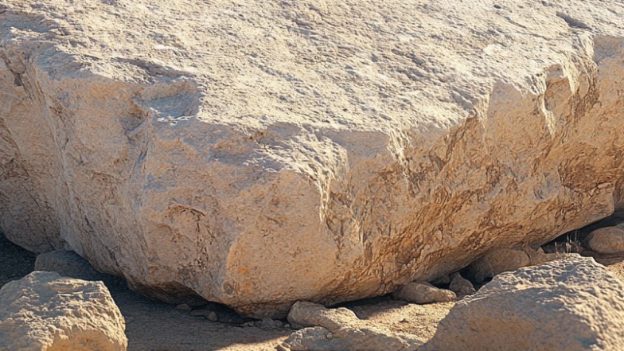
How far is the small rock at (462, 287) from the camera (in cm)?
420.7
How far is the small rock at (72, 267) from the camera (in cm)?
409.4
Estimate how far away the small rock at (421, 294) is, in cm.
398.8
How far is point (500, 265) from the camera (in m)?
4.418
